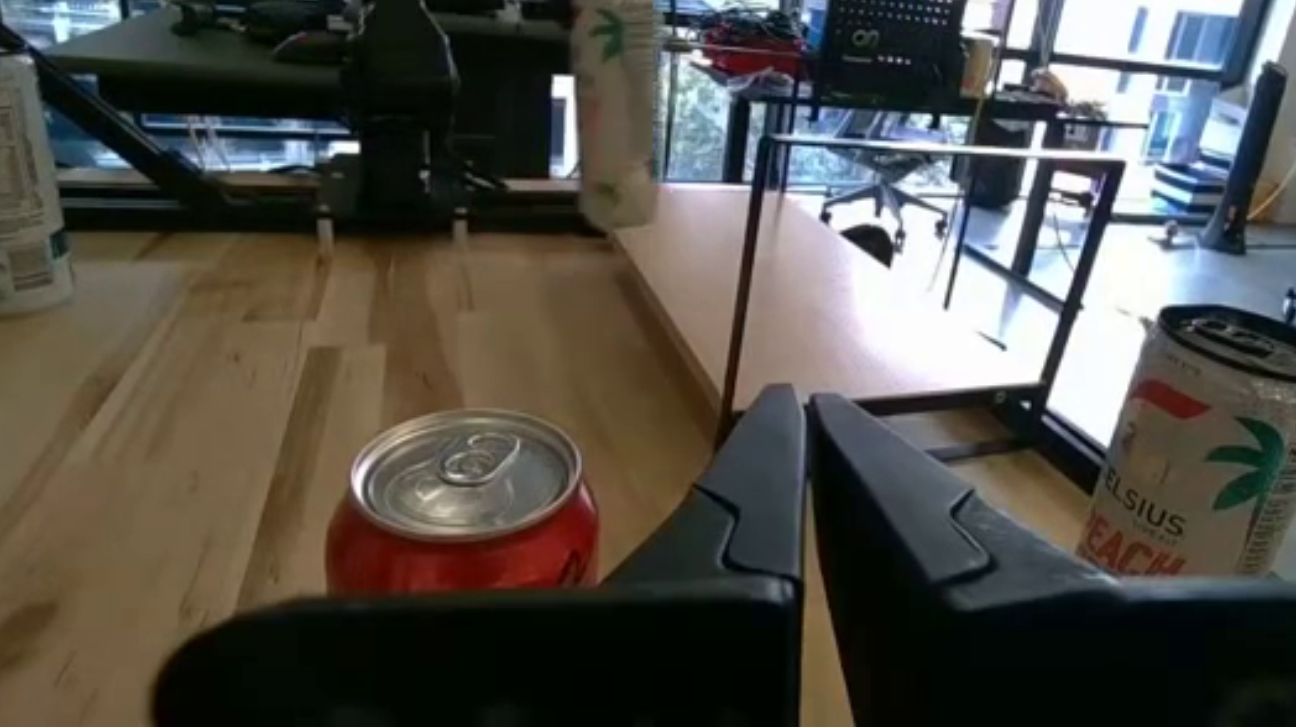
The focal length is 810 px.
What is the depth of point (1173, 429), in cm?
24.8
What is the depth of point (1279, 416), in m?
0.228
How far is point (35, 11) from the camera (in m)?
2.778
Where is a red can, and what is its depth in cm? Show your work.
Pixel: (466, 505)
Endpoints: (339, 506), (591, 495)
Size in pixels = √((591 - 339)² + (506 - 495)²) = 252 px
Real size ≈ 5.7 cm
Distance from the camera = focal length · real size / size in pixels = 810 · 5.7 / 252 = 18.3 cm
